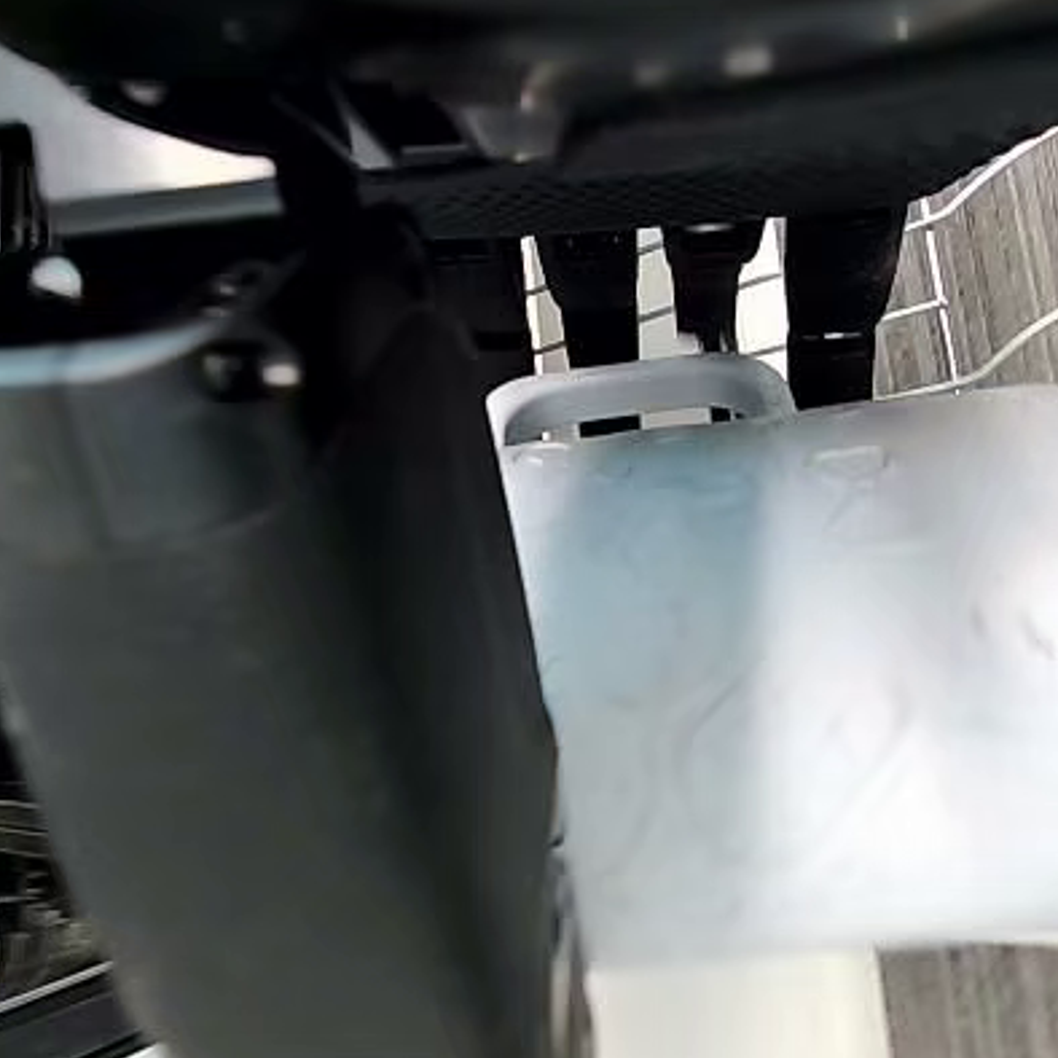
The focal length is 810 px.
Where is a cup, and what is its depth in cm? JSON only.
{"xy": [876, 659], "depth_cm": 8.4}
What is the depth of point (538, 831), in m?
0.068
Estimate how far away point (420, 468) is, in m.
0.053
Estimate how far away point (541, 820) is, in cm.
6.8
